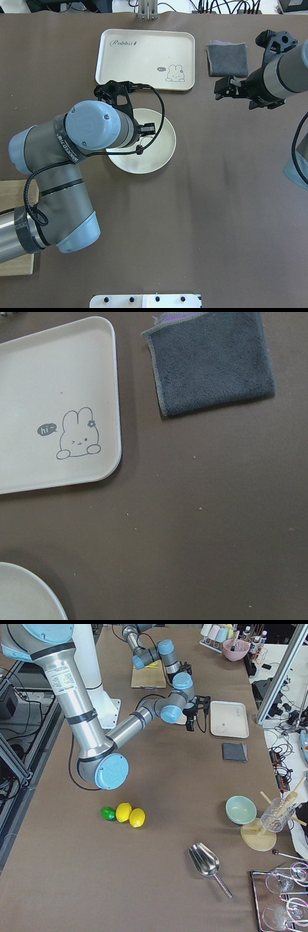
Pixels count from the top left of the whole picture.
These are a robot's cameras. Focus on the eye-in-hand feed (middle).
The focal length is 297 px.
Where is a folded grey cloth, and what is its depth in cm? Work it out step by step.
Pixel: (214, 360)
Endpoints: (152, 367), (266, 344)
Size in pixels = √((266 − 152)² + (367 − 344)²) = 116 px
True size ≈ 12.5 cm
Distance = focal length × true size ÷ size in pixels = 297 × 12.5 ÷ 116 = 32.0 cm
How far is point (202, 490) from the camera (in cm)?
31.0
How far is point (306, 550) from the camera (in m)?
0.270
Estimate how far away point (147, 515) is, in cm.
32.1
